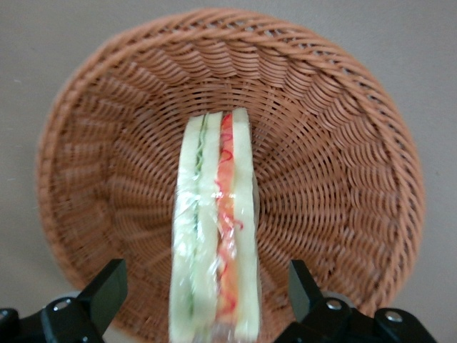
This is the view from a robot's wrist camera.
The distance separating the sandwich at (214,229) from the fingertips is 2 cm.
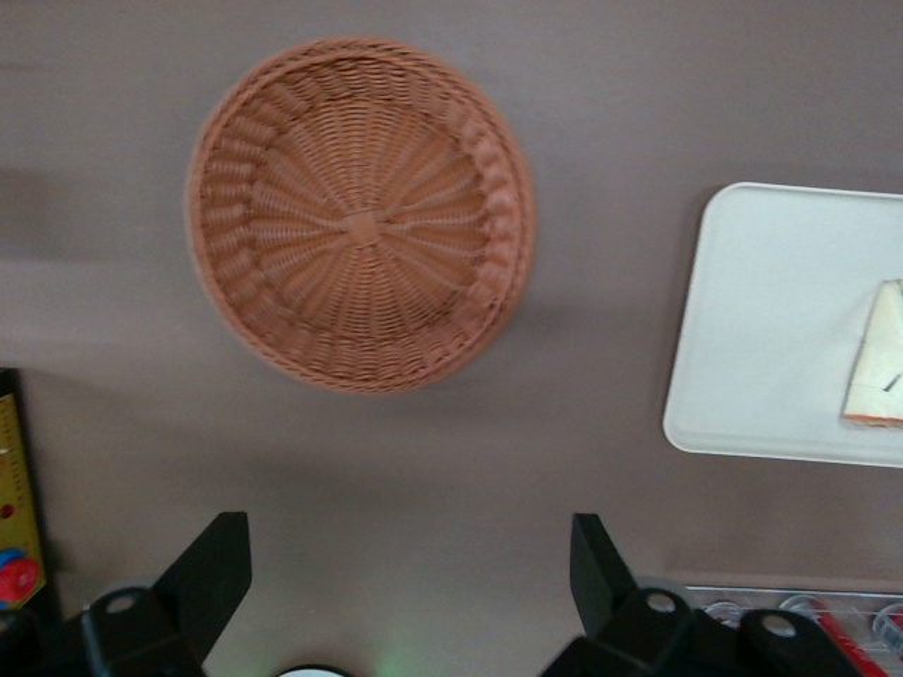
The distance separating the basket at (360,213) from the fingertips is 38 cm.
